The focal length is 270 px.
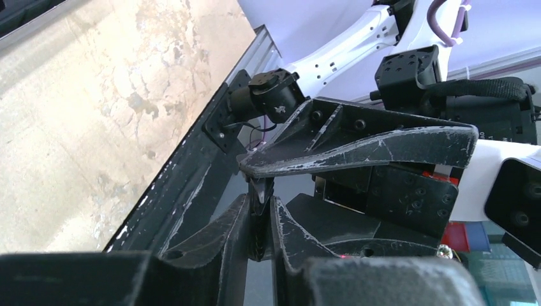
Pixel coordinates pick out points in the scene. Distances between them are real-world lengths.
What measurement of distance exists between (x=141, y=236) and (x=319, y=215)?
0.261 meters

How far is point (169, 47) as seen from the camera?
0.443 meters

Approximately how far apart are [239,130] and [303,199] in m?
0.359

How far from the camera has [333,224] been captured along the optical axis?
0.182 m

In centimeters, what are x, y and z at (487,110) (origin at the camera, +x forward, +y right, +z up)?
(20.4, 16.0, 3.4)

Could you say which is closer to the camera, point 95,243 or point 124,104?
point 95,243

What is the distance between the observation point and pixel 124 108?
36.2cm

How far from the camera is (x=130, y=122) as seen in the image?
1.198 feet

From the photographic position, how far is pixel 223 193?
48.0 centimetres

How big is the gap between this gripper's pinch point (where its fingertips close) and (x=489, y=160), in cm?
13.6

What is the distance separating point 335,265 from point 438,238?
0.178 meters

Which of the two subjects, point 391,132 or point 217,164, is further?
point 217,164

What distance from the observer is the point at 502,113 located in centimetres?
19.8

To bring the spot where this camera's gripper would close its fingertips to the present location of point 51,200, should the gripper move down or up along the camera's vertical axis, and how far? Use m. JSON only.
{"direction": "down", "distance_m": 0.022}

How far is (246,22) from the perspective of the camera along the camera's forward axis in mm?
657

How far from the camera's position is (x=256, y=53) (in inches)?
26.09

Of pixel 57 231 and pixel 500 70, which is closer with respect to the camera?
pixel 57 231

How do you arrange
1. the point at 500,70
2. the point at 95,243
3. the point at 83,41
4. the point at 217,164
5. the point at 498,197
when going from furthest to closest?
1. the point at 500,70
2. the point at 217,164
3. the point at 83,41
4. the point at 95,243
5. the point at 498,197

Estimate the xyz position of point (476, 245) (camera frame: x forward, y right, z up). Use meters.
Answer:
(2.238, 1.664, -0.742)

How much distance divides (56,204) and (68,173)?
0.035m

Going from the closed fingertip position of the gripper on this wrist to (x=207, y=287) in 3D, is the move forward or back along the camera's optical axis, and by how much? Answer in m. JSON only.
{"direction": "back", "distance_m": 0.098}

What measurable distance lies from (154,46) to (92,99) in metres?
0.141

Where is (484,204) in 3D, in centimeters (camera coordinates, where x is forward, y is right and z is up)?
(16.9, 13.1, -3.0)

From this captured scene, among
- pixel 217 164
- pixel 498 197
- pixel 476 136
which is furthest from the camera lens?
pixel 217 164

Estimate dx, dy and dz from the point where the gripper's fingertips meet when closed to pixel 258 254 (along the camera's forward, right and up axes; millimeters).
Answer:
(8, -1, -32)

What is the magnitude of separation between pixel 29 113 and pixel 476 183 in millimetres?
392

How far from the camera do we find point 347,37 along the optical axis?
450 mm
